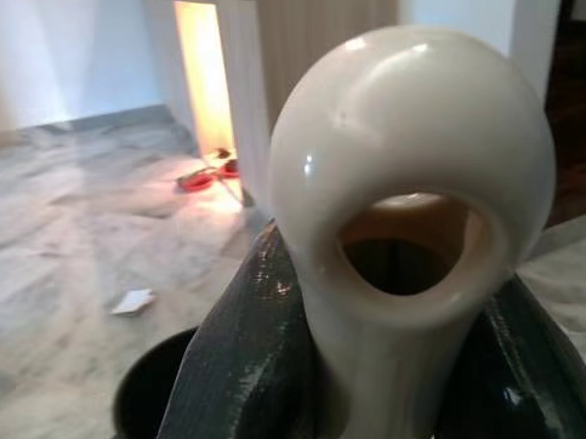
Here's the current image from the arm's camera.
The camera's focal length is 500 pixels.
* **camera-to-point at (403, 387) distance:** 6cm
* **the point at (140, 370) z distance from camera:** 83cm
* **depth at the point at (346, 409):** 7cm
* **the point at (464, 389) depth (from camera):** 7cm
